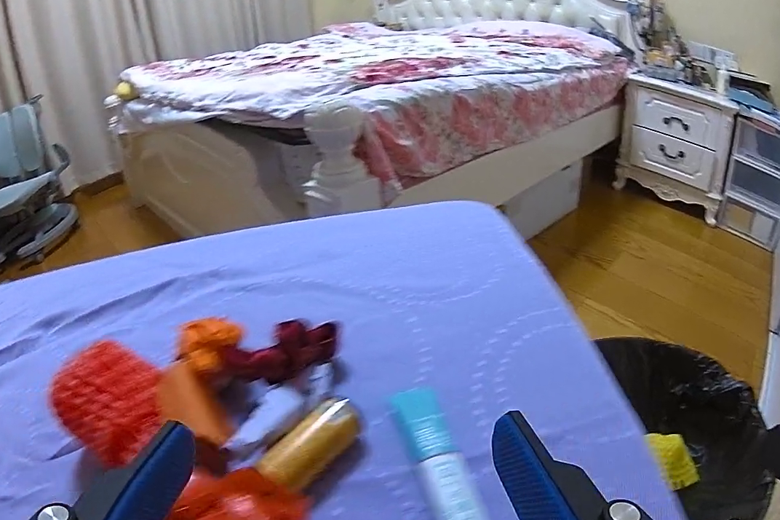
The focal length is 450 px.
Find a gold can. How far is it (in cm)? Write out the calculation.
Pixel: (300, 455)
Edges: (295, 427), (330, 463)
Size in pixels = sqrt((330 - 295)^2 + (463 - 427)^2) = 50 px
Actual size ≈ 2.2 cm
Distance from the camera = focal length * actual size / size in pixels = 450 * 2.2 / 50 = 19.8 cm
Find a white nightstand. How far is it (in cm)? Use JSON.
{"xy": [677, 130], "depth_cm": 134.4}
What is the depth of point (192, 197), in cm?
145.1
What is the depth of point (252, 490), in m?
0.147
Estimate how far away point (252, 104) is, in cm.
79.5
